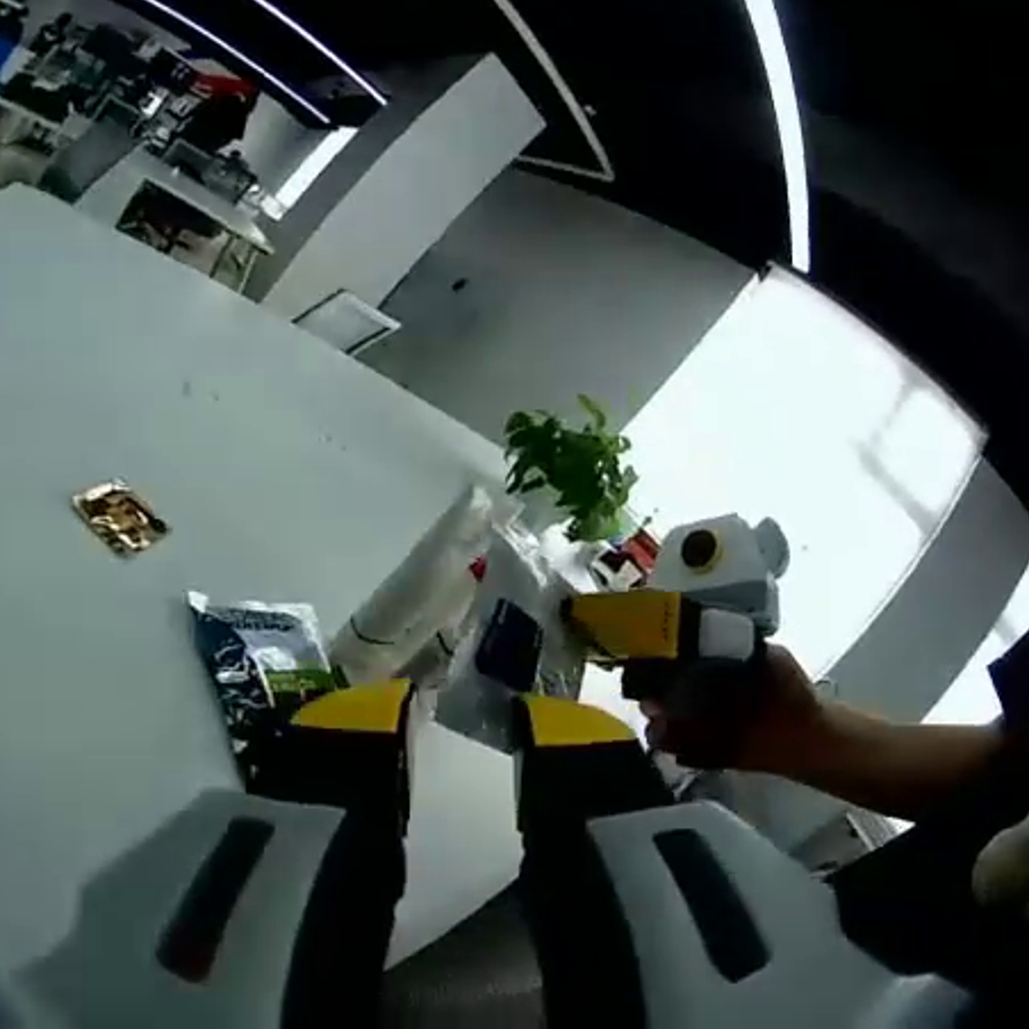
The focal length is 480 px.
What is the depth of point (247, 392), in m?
0.63
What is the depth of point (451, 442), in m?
1.34
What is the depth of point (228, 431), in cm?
51.8
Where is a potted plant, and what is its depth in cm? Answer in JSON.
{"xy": [574, 461], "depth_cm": 110.5}
